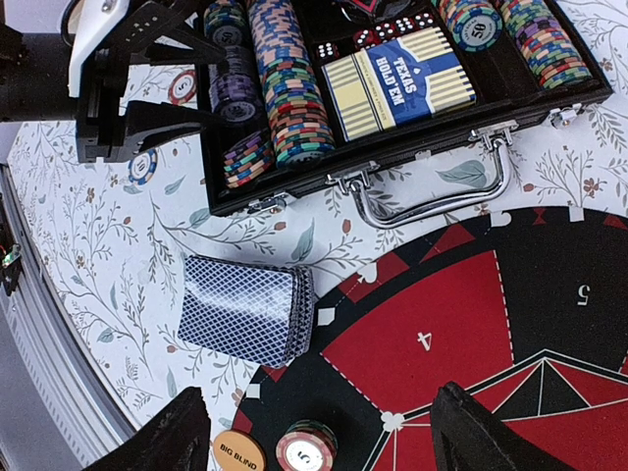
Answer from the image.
does the spot at pixel (x=73, y=313) sit closer to the lens than the spot at pixel (x=486, y=212) does -> No
Give the depth of the spot at pixel (x=345, y=146) relative to the camera. Reply in plain English. -> It's about 190 millimeters away.
Quick check: how far is the spot at pixel (x=345, y=146) from the spot at pixel (x=399, y=277)? Reply in plain English. -> They're about 89 millimeters apart.
i need the depth for the spot at pixel (x=356, y=292)
Reply in plain English. -> 217 millimeters or so.
Looking at this photo, what's the depth of the spot at pixel (x=356, y=309)? Reply in plain English. -> 216 millimeters.
does the spot at pixel (x=394, y=72) sit further than 400 millimeters away from the lens -> No
